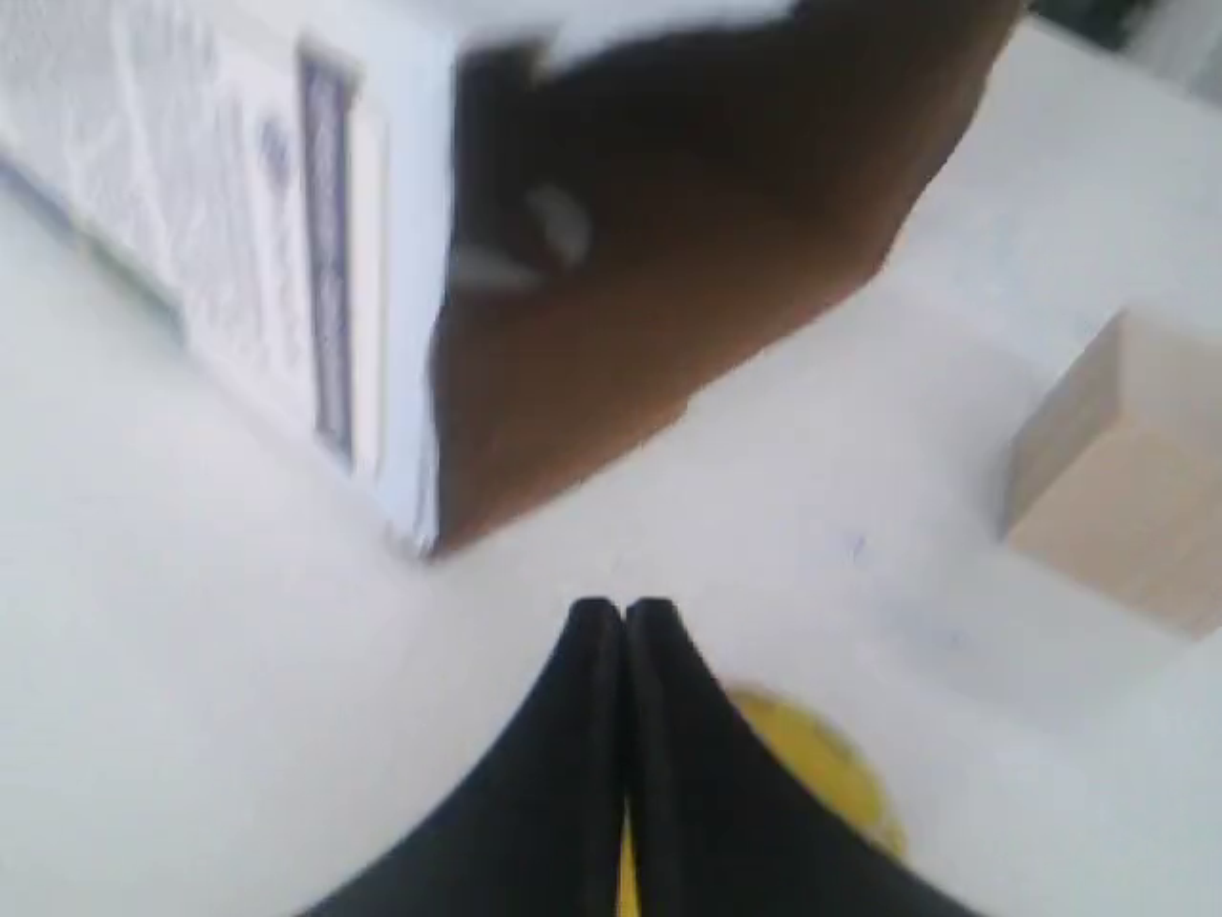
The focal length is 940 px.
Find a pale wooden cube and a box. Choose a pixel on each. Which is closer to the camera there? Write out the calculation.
Pale wooden cube: pixel (1117, 459), depth ≈ 23.6 cm
Box: pixel (676, 176), depth ≈ 36.7 cm
Depths: 23.6 < 36.7
Closer to the camera: pale wooden cube
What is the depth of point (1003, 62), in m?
0.571
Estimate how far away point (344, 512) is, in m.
0.222
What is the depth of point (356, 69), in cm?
12.8
